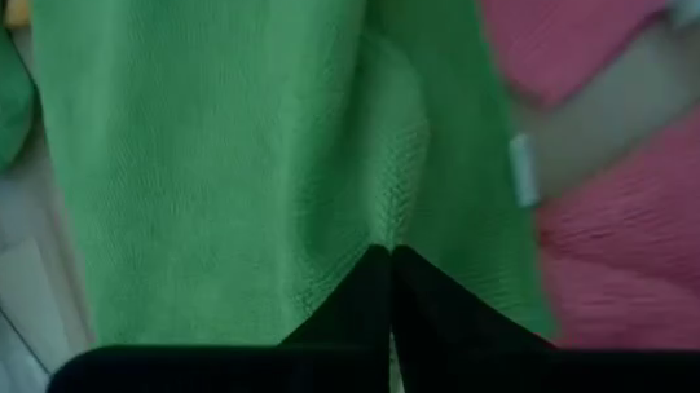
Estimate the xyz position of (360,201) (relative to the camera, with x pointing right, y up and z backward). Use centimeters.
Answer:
(0.3, -0.1, -13.3)

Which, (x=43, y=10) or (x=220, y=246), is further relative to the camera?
(x=43, y=10)

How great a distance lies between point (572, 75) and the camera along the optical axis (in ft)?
0.415

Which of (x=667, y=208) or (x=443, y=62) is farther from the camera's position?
(x=443, y=62)

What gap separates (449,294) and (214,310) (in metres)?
0.120

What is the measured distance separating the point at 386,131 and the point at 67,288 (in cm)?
18.3

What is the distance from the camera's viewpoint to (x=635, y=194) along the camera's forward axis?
11.2cm

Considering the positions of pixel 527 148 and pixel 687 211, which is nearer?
pixel 687 211

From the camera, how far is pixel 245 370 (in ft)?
0.113

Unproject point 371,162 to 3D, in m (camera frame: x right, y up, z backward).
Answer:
(0.007, 0.011, -0.130)

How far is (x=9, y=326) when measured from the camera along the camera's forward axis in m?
0.225

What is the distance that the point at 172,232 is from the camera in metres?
0.171

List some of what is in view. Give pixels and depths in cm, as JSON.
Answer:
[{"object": "green fabric", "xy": [227, 154], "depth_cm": 16.1}]

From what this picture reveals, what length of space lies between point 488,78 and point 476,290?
6.7 centimetres

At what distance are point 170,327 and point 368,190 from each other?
10.8 cm

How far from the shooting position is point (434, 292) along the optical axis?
0.077 m

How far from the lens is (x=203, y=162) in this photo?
16.5cm

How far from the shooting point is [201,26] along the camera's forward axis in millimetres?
161
